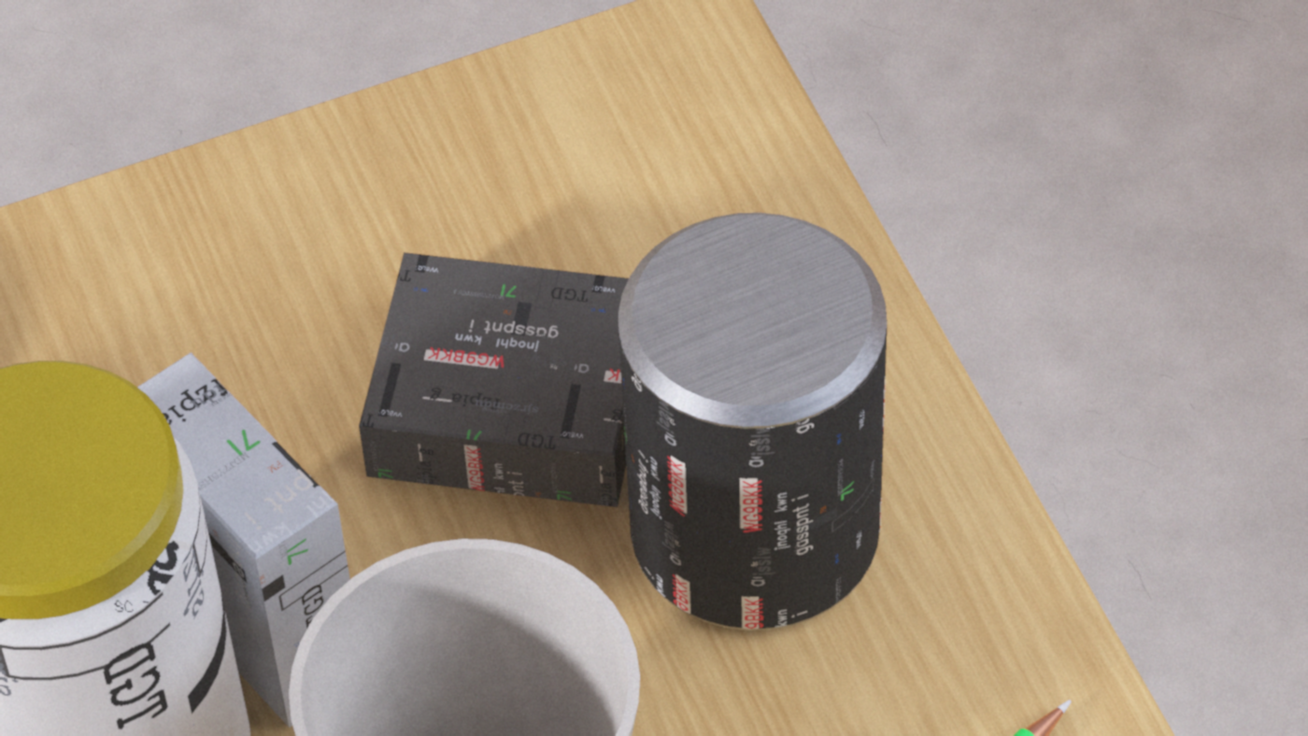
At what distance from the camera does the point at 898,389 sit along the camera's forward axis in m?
1.187

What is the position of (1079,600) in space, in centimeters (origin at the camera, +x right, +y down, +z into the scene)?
(12.5, 6.8, 114.0)

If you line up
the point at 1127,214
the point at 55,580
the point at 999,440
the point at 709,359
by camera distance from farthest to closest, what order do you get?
the point at 1127,214, the point at 999,440, the point at 709,359, the point at 55,580

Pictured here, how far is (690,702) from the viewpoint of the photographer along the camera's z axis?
1123 mm

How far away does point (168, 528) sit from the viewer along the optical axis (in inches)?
39.18

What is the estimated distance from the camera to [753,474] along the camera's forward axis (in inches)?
42.06

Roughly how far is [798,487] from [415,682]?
11.8cm

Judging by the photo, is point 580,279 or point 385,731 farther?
point 580,279

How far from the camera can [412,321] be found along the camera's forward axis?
3.847 ft

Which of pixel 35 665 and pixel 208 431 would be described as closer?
pixel 35 665

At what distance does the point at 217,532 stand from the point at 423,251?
0.183 meters

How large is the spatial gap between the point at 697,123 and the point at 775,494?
0.210 meters

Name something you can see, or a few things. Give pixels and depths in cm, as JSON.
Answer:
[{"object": "box", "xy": [499, 381], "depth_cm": 115.8}]

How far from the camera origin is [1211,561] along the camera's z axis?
2125 mm

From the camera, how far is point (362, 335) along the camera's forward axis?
1.205m

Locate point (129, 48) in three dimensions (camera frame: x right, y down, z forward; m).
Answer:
(-0.319, -0.195, 2.369)

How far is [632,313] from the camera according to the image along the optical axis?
1.069 meters

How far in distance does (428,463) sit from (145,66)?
1.241m
